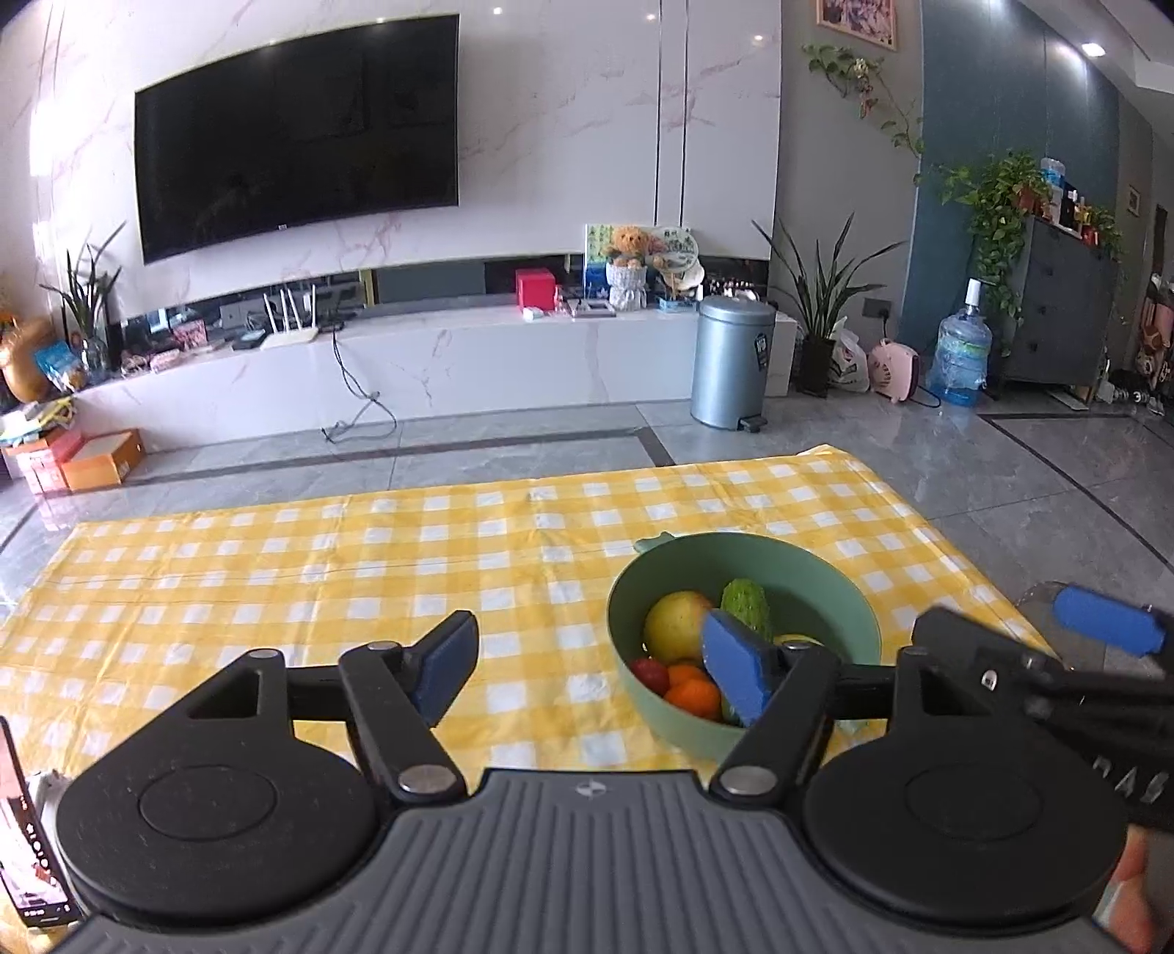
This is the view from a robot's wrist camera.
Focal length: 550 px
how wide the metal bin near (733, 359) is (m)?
roughly 0.251 m
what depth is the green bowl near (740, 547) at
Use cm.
roughly 44.2 cm
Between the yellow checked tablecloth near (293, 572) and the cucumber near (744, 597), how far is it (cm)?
roughly 43.6 cm
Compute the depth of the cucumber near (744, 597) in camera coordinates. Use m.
roughly 0.386 m
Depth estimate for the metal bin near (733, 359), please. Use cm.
roughly 162.9 cm
